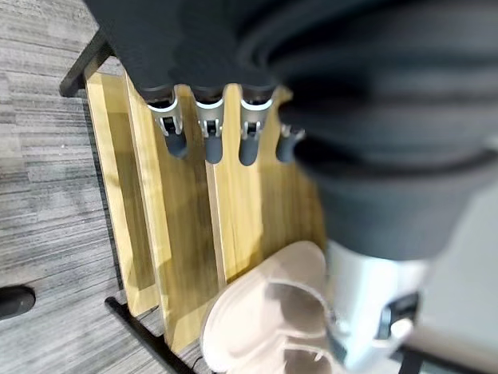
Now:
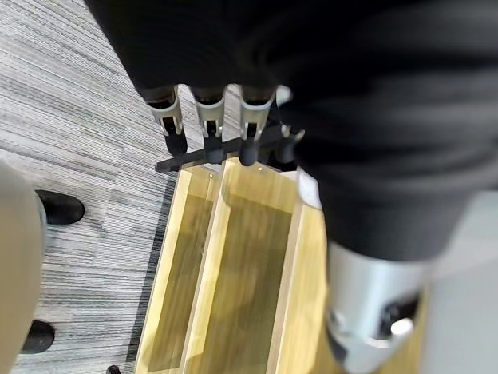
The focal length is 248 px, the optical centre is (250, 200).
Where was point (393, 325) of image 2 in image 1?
on the gripper
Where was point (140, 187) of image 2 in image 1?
[52, 121]
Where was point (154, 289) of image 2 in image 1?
[113, 222]
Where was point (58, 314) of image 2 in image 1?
[28, 274]
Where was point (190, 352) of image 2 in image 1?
[158, 261]
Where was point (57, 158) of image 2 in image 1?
out of view
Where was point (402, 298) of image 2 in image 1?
on the gripper
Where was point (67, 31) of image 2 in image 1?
out of view
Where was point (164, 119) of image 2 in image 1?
on the gripper
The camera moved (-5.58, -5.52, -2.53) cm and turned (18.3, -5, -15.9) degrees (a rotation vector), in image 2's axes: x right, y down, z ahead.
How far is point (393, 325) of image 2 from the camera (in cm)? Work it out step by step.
Same point in image 1: it moves with the camera, so can't triangulate
Depth ~ 8.8 cm
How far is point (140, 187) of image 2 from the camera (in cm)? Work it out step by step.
Same point in image 1: (52, 121)
Lens distortion: small
Corrected for the turn = (52, 121) rotated by (-18.3, 5, 15.9) degrees = (112, 163)
Disparity in x = 112 - 140 = -28 px
Pixels from centre = 112 - 250 = -138 px
Depth = (focal length * move right - pixels from centre * move ahead) / disparity = (248 * (-5.58) - (-138) * (-2.53)) / (-28) = (-1383.84 - 349.14) / (-28) = -1732.98 / (-28) = 61.9 cm
